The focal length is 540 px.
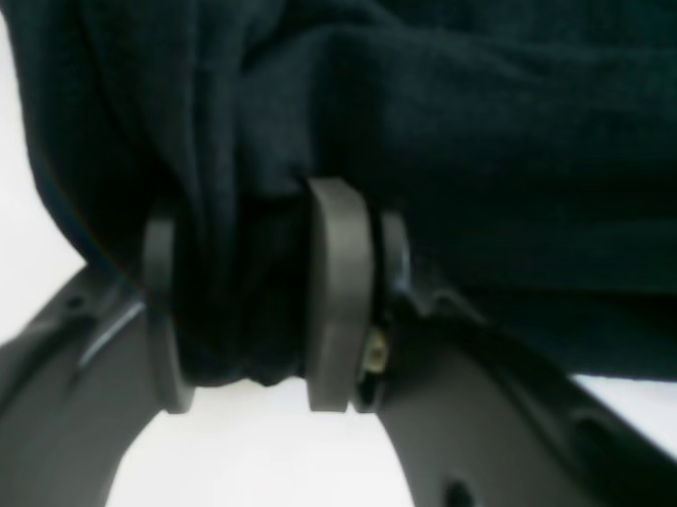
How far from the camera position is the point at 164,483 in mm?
123

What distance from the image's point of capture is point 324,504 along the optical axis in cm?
12.6

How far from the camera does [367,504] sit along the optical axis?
0.413 ft

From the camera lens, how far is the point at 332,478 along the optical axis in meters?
0.12
